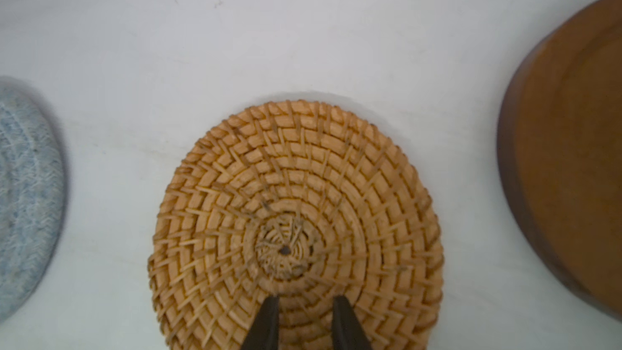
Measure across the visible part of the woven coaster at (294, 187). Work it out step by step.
Actual span ~ 10.0 cm
Opposite edges: (159, 210), (438, 309)
Span in the image = sqrt((438 - 159)**2 + (309 - 210)**2) = 296 px
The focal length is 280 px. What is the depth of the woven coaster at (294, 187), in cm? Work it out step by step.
Depth = focal length * actual span / span in the image = 280 * 10.0 / 296 = 9.5 cm
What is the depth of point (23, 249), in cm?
11.4
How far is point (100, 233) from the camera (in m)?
0.116
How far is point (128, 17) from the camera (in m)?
0.131
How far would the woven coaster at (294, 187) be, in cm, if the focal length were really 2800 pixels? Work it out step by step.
Depth = focal length * actual span / span in the image = 2800 * 10.0 / 296 = 94.6 cm
